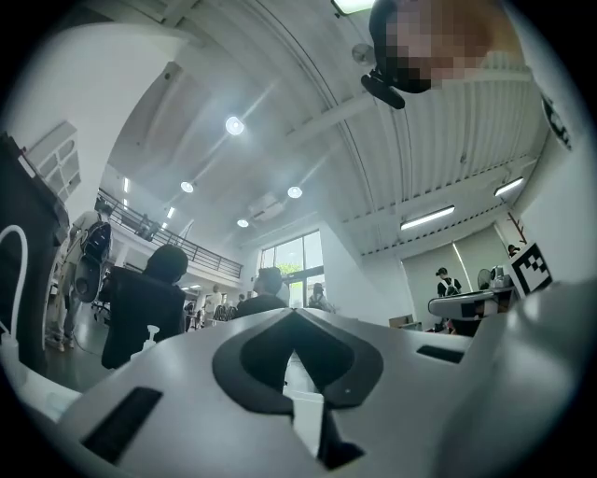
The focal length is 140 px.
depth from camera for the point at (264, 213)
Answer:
Somewhere near 5840 mm.
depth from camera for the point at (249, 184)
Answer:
Somewhere near 5128 mm.
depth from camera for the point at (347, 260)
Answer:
Somewhere near 4433 mm.
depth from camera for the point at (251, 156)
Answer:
Somewhere near 4222 mm.
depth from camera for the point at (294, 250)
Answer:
Somewhere near 6256 mm.
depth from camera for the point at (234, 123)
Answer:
Somewhere near 2806 mm.
